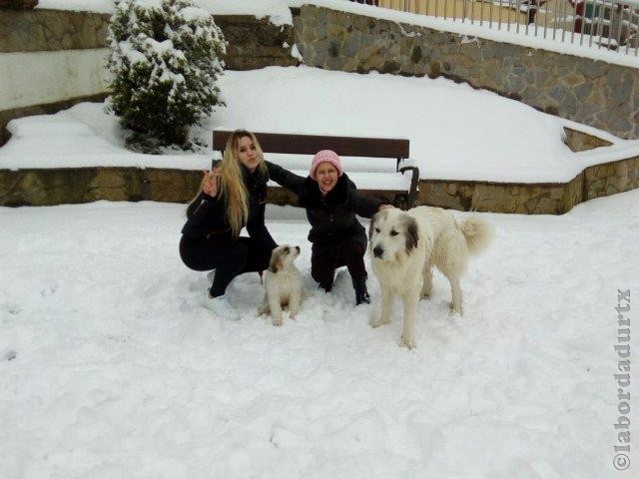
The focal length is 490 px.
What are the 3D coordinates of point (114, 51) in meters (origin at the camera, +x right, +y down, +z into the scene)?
(-2.73, -2.50, 6.48)

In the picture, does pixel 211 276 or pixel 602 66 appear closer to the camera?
pixel 211 276

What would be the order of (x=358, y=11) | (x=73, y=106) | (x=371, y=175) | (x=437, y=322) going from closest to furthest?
(x=437, y=322)
(x=371, y=175)
(x=73, y=106)
(x=358, y=11)

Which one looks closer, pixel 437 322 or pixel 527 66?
pixel 437 322

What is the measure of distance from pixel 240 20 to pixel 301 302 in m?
6.73

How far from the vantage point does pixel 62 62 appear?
745 centimetres

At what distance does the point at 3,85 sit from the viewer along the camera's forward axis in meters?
6.61

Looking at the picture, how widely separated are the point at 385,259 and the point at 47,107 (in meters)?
6.37

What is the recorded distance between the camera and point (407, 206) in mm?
5938

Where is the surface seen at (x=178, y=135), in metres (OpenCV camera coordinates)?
(-2.06, -1.52, 7.11)

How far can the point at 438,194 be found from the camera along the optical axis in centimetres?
643

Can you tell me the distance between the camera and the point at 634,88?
8719mm

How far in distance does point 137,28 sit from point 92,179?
6.74 ft

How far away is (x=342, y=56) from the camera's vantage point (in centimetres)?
938

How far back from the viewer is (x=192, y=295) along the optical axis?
4.07 meters

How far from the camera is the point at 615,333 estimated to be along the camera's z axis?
12.2 feet

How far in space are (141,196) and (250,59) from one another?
418 centimetres

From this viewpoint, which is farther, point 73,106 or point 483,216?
point 73,106

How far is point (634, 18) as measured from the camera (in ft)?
29.9

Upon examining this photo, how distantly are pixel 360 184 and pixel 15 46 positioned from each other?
5.13m

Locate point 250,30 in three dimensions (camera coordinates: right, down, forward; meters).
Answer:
(-1.27, -3.84, 8.94)

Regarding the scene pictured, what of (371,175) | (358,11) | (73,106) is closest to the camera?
(371,175)

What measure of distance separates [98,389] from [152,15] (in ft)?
17.0
